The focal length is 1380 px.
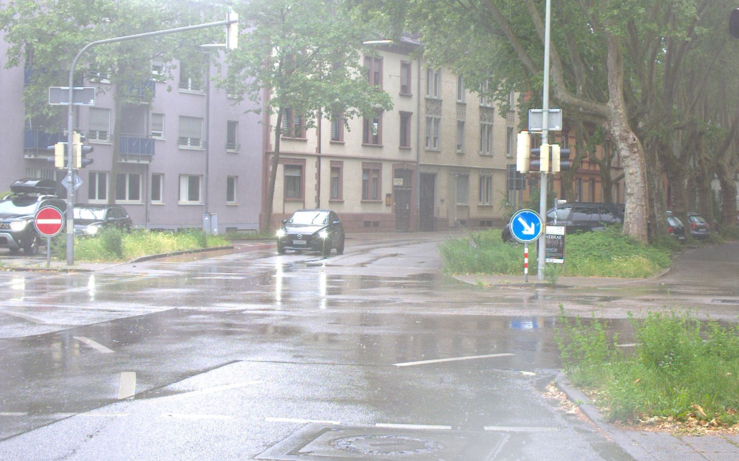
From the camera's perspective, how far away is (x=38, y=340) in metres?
29.7

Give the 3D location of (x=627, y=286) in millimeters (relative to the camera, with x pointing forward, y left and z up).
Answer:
(27318, -5092, -1106)

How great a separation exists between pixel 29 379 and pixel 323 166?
47634mm

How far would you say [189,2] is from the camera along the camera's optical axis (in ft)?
183

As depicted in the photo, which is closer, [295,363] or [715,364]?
[715,364]

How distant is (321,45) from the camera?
2481 inches

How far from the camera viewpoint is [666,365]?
10988 millimetres

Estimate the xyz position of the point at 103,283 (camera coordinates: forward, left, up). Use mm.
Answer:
(30185, 5821, -1148)

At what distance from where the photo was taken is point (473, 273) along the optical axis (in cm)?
3232

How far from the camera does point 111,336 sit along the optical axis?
30079 mm

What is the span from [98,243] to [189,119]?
103ft

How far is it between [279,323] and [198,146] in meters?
51.9

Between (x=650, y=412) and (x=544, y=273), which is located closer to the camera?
(x=650, y=412)

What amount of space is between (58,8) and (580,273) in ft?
113

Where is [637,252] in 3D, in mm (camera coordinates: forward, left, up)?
(34827, -6751, -560)

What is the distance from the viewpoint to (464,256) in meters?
32.7

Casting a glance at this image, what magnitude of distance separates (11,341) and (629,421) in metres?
22.4

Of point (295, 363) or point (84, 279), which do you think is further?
point (84, 279)

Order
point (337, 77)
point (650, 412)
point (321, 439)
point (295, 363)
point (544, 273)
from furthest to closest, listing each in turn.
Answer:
point (337, 77), point (544, 273), point (295, 363), point (650, 412), point (321, 439)

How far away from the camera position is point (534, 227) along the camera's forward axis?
27632 mm

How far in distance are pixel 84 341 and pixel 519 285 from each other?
377 inches

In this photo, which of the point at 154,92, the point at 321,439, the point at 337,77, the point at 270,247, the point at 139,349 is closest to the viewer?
the point at 321,439

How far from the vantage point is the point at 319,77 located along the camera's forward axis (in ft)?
205
